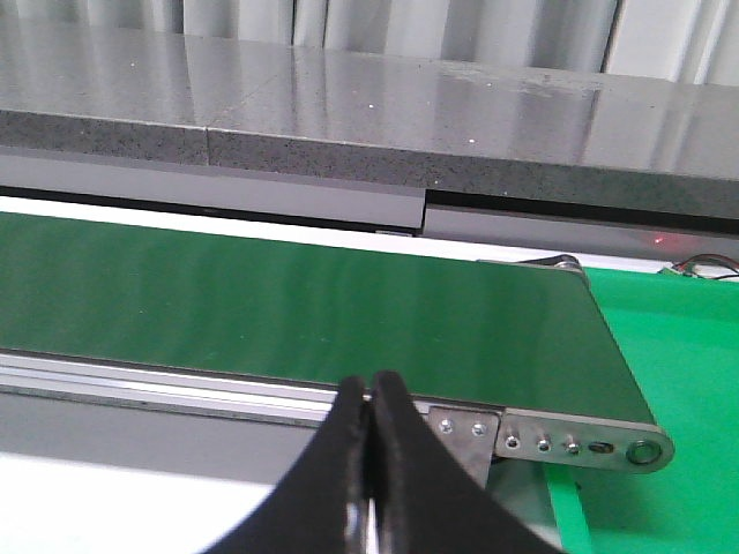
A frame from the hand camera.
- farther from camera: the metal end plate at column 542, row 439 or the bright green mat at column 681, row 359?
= bright green mat
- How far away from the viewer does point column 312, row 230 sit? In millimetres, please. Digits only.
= 599
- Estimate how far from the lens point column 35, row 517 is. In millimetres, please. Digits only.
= 284
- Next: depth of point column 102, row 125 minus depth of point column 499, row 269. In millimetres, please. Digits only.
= 164
